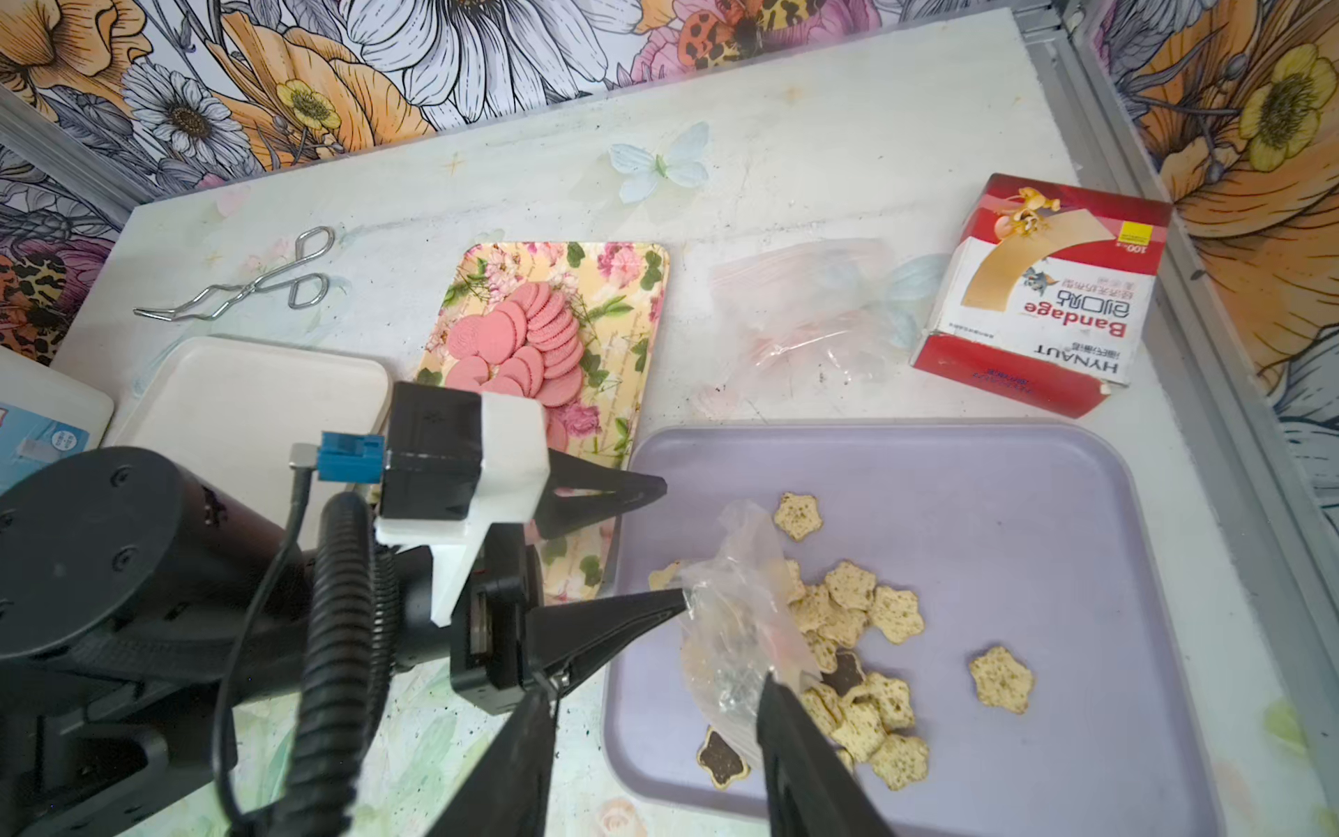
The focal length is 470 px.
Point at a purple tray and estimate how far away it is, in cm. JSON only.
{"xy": [987, 515], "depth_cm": 29.3}
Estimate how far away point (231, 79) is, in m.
0.546
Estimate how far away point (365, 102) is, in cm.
56.5
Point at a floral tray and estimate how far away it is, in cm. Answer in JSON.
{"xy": [611, 277], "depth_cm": 42.0}
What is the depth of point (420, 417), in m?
0.135
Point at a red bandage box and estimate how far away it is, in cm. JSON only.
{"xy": [1034, 326], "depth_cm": 28.9}
